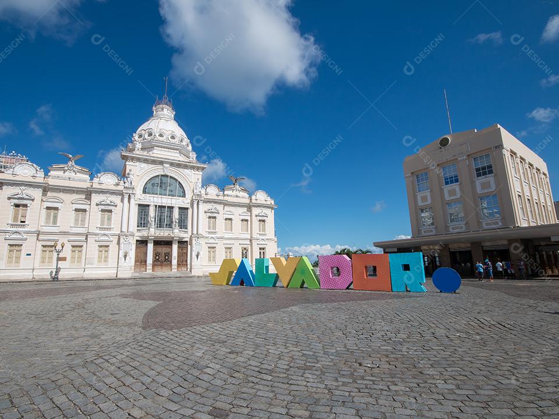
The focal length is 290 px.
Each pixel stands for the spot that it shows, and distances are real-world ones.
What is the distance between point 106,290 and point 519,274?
2919cm

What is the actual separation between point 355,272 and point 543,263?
61.2ft

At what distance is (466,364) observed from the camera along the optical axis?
4.56 metres

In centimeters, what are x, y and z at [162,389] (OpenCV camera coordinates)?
(-153, 234, 370)

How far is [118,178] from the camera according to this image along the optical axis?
32.9 m

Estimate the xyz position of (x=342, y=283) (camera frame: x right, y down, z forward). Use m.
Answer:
(3.46, 4.09, 16.21)

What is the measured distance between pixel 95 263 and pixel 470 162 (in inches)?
1535

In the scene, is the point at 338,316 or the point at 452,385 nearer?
the point at 452,385

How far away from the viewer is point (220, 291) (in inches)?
608

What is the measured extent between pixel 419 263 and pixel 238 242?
27.4 metres

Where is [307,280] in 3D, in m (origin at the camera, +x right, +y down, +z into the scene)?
(1.58, 4.18, 17.02)

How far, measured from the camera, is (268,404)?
3326 mm

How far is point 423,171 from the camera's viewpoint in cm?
3222

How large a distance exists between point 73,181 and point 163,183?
372 inches

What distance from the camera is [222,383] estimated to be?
3.90 metres

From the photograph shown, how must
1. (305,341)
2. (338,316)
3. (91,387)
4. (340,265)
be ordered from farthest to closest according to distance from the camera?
(340,265) > (338,316) > (305,341) > (91,387)

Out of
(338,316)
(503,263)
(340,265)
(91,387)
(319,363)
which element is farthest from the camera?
(503,263)

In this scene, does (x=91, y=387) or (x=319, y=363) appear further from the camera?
(x=319, y=363)

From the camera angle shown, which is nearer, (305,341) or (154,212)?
(305,341)

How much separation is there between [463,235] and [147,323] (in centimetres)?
2498

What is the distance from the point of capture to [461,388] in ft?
12.3

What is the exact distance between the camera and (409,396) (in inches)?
140

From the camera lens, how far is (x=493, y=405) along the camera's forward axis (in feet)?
10.9
